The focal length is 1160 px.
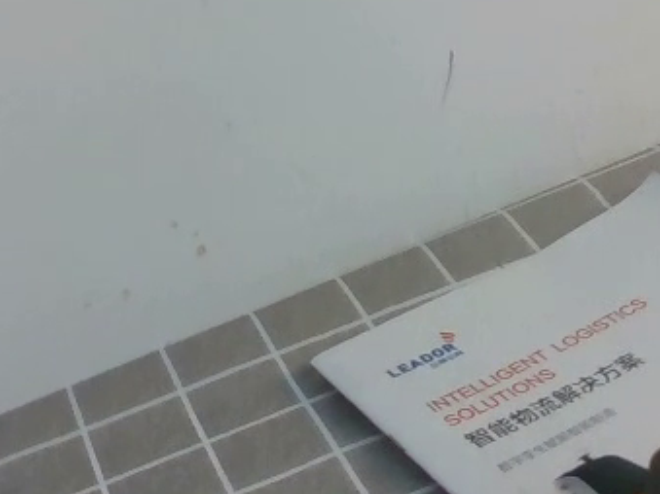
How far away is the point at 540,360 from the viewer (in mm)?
548

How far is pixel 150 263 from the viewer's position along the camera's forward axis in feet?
1.975

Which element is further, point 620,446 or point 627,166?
point 627,166

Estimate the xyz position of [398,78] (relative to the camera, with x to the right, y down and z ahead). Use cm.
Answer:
(3.5, -8.8, 60.7)

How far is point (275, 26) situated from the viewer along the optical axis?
1.840 ft

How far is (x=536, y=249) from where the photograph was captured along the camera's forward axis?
631mm

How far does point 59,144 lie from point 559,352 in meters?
0.254

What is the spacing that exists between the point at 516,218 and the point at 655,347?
0.142m

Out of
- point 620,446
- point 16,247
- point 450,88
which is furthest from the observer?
point 450,88

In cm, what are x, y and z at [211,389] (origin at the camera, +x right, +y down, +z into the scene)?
(-6.0, 7.2, 58.7)

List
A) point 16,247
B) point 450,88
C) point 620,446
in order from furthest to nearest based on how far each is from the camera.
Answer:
point 450,88 → point 16,247 → point 620,446

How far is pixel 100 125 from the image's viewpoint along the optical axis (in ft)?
1.799

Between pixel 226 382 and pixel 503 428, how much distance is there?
0.151m

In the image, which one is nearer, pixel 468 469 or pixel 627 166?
pixel 468 469

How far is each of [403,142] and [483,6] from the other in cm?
8.2

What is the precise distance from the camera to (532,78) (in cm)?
64.2

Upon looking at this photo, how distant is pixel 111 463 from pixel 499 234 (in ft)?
0.808

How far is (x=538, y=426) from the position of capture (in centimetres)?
50.7

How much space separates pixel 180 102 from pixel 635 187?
0.869ft

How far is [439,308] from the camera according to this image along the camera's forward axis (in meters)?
0.599

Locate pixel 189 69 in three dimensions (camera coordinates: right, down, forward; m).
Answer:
(-0.067, -0.085, 0.553)

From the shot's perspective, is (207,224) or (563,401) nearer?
(563,401)

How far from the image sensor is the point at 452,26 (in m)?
0.605
